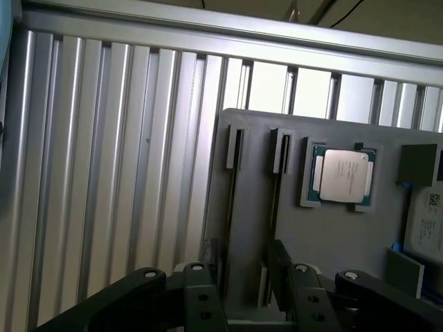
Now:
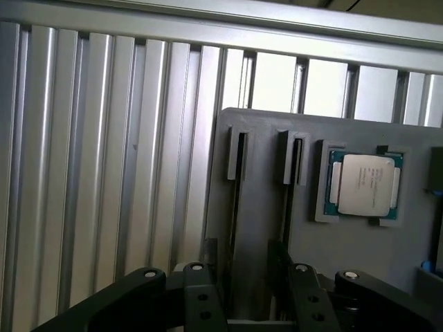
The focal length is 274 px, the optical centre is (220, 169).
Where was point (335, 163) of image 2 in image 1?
[318, 157]
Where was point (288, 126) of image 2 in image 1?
[279, 124]
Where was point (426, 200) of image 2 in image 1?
[396, 191]
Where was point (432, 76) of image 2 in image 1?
[404, 84]
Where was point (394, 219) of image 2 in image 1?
[368, 205]
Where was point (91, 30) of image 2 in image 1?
[113, 40]
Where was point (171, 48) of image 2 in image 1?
[180, 56]
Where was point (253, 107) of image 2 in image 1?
[249, 108]
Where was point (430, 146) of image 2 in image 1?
[400, 144]
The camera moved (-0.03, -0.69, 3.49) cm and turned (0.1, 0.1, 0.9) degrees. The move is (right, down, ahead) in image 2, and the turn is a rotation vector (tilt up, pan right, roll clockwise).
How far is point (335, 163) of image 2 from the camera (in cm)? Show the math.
Same point in image 1: (318, 157)
Lens distortion: small
Without the rotation = (318, 157) rotated by (-0.1, -0.1, -0.9) degrees = (317, 156)
Disparity in x = 317 - 335 = -18 px
Pixels from centre = 317 - 220 = 97 px
Depth = (focal length * move right - pixels from centre * move ahead) / disparity = (274 * (-0.03) - 97 * 3.49) / (-18) = (-8.22 - 338.53) / (-18) = -346.75 / (-18) = 19.3 cm
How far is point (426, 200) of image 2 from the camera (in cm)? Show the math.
Same point in image 1: (396, 191)
Lens distortion: small
Without the rotation = (396, 191) rotated by (-0.1, -0.1, -0.9) degrees = (396, 189)
Disparity in x = 396 - 426 = -30 px
Pixels from centre = 396 - 220 = 176 px
Depth = (focal length * move right - pixels from centre * move ahead) / disparity = (274 * (-0.03) - 176 * 3.49) / (-30) = (-8.22 - 614.24) / (-30) = -622.46 / (-30) = 20.7 cm
